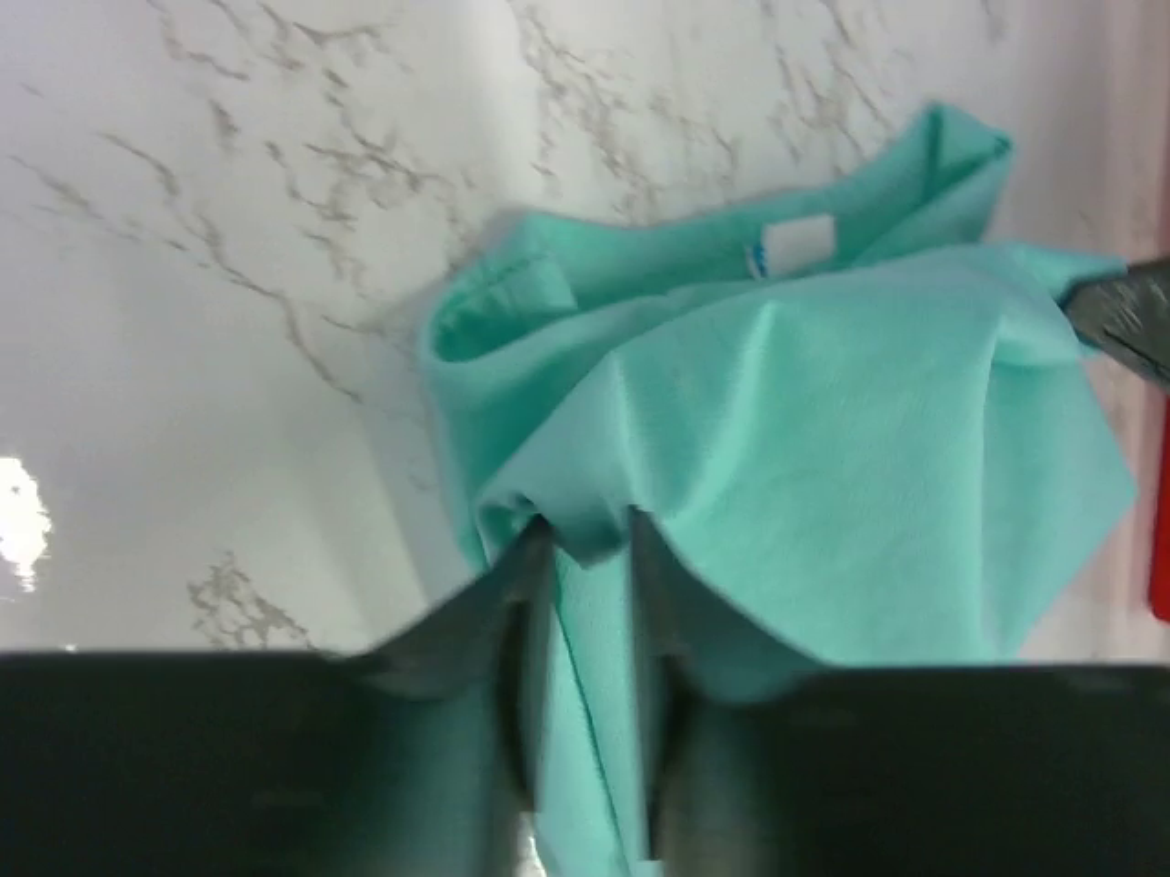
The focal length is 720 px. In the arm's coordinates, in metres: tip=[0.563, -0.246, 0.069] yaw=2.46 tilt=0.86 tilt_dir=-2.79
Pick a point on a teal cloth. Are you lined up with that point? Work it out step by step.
Teal cloth: pixel (867, 439)
Spot straight below the gripper: (587, 531)
Error right in the picture ≈ 0.083 m
Error up in the picture ≈ 0.012 m
Picture right, in the arm's axes = (cos(yaw), sin(yaw)) = (cos(2.46), sin(2.46)) = (-0.777, 0.630)
Picture up, in the arm's axes = (-sin(yaw), cos(yaw)) = (-0.630, -0.777)
Move = error right * picture right + error up * picture up = 0.083 * (-0.777, 0.630) + 0.012 * (-0.630, -0.777) = (-0.072, 0.043) m
New position = tip + move = (0.563, -0.246) + (-0.072, 0.043) = (0.491, -0.203) m
Distance to move = sqrt((-0.072)^2 + 0.043^2) = 0.084 m
Lined up (within 0.02 m)? 0.084 >= 0.02, so no
